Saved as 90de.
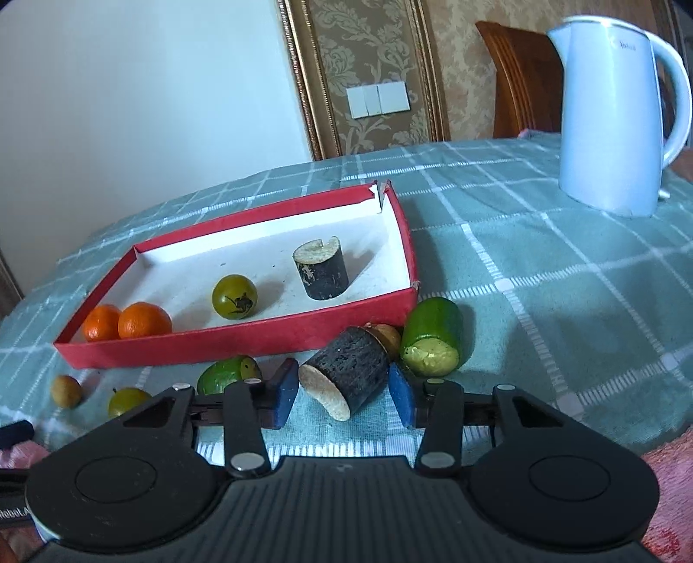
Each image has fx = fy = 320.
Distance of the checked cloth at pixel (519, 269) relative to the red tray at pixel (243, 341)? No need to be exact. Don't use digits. Twenty centimetres.
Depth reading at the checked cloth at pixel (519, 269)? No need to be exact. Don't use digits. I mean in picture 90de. Twenty-two centimetres.
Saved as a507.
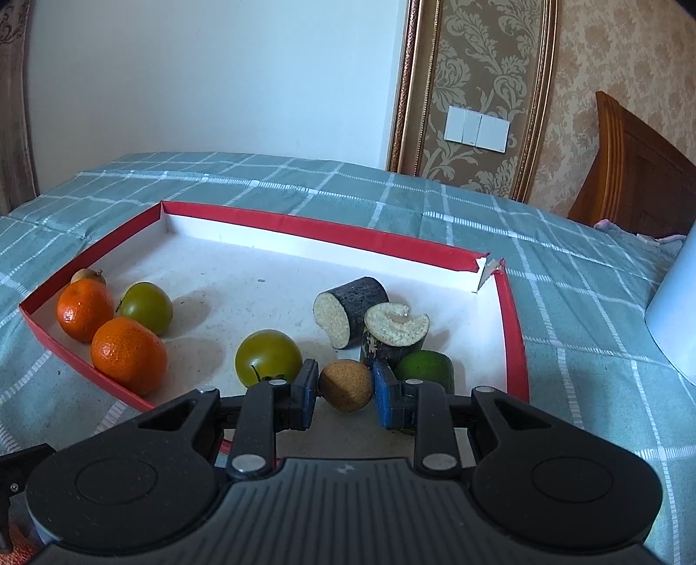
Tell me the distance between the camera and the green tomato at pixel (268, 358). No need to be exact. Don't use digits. Fifteen centimetres.
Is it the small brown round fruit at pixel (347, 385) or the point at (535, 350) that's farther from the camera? The point at (535, 350).
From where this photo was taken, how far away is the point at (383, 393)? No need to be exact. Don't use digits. Ten centimetres.
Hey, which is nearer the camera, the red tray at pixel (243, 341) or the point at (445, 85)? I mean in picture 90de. The red tray at pixel (243, 341).
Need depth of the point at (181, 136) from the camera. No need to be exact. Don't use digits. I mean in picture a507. Seventy-six centimetres.
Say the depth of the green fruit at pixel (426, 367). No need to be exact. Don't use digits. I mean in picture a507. Fifteen centimetres.
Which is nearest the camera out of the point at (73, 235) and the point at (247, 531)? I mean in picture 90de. The point at (247, 531).
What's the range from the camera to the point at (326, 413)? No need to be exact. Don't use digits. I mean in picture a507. Sixteen centimetres.
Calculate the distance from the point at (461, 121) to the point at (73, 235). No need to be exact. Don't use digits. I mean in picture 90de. One hundred thirty-five centimetres.
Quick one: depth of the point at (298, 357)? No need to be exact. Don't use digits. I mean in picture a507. Sixteen centimetres.
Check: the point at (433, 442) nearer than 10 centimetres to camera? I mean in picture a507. Yep.
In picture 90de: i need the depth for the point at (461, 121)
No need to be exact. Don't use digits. Ninety-one centimetres.
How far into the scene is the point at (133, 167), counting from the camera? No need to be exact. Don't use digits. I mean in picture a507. Fifty-one centimetres.
